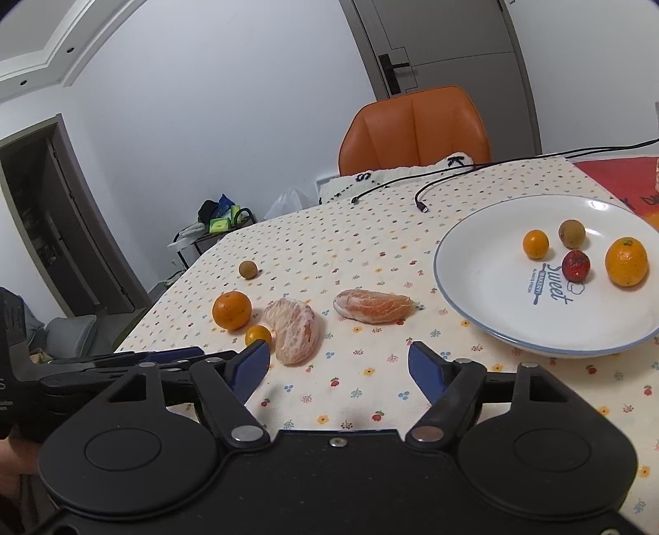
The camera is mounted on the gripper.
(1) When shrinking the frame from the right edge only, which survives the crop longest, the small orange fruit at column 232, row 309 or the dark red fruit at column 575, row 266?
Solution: the small orange fruit
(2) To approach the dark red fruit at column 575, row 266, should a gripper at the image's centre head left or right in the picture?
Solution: right
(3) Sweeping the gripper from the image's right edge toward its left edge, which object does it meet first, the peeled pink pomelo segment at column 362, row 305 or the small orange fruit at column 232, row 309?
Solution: the peeled pink pomelo segment
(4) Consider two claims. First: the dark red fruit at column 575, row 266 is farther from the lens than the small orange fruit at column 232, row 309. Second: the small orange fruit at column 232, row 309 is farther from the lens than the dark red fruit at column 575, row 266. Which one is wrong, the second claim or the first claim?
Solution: the first claim
